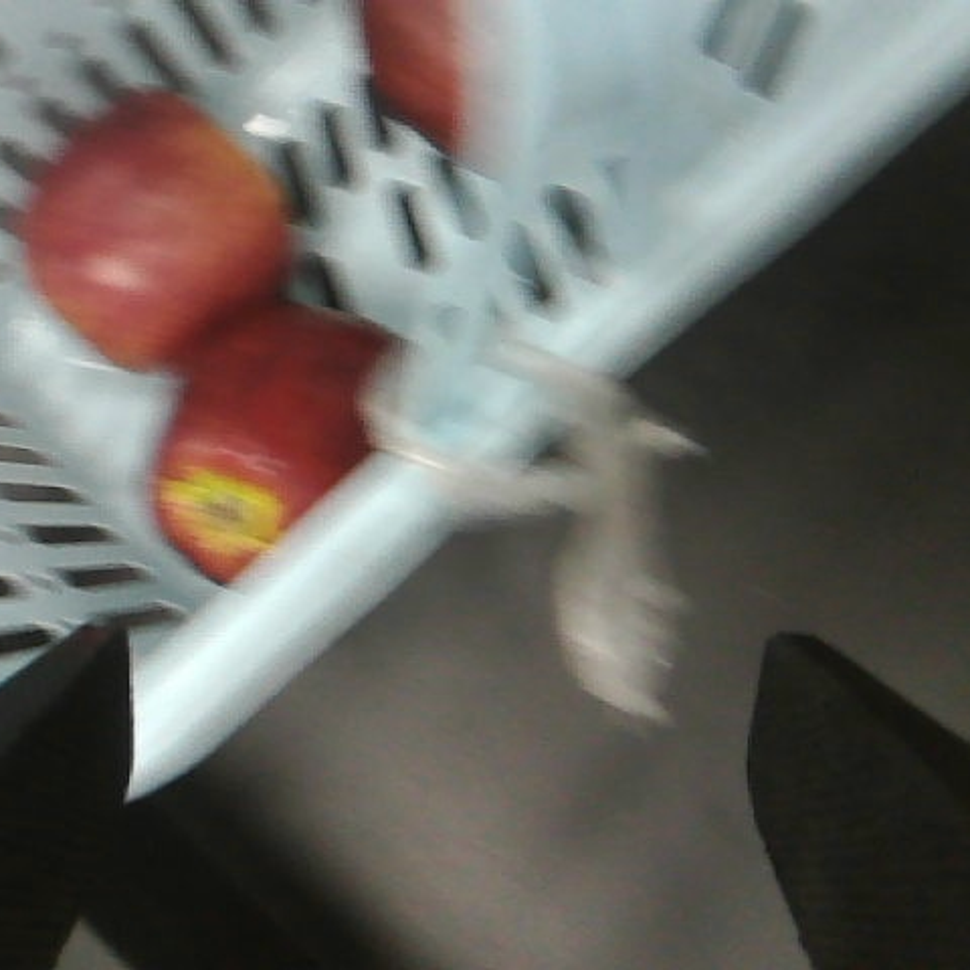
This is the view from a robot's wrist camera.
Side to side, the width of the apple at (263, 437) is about 8 centimetres.
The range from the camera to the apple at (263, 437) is 26 centimetres.
